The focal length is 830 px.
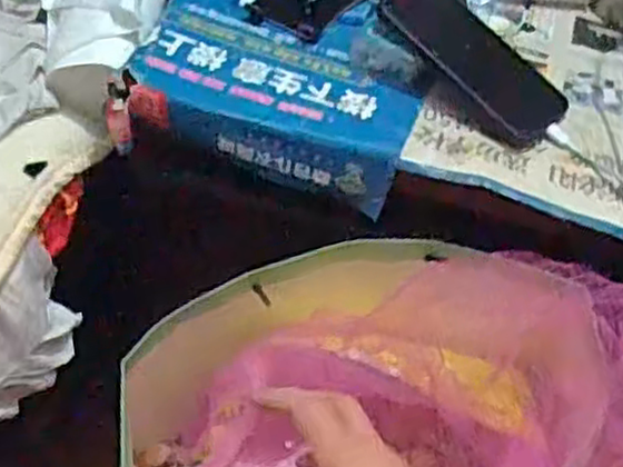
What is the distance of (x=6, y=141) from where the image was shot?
66.9 cm

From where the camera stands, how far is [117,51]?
68.6 cm

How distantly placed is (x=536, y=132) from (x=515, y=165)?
1.52 inches

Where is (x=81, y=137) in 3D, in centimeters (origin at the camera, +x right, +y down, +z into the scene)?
(-19.6, -8.2, 70.3)

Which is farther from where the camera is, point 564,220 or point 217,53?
point 217,53

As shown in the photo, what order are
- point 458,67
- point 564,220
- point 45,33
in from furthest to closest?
point 45,33 > point 458,67 > point 564,220

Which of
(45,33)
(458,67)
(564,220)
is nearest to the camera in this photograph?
(564,220)

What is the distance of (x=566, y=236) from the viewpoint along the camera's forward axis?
0.601m

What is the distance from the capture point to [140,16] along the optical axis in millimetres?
687

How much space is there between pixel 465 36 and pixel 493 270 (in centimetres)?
19.4

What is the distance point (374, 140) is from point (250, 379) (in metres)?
0.198

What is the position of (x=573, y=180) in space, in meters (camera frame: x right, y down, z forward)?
(0.193, -0.039, 0.618)

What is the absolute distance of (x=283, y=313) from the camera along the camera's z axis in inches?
24.41

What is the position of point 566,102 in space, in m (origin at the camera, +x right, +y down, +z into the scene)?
(0.203, -0.104, 0.664)

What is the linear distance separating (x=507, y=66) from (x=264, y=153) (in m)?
0.208

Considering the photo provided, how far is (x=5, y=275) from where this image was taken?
0.627 m

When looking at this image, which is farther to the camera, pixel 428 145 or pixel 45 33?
pixel 45 33

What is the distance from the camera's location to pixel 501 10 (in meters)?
0.750

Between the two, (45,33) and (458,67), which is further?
(45,33)

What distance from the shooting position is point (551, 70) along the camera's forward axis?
2.299 feet

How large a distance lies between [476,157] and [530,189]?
0.147 ft

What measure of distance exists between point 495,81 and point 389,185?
0.125 metres

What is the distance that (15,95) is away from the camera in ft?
2.265
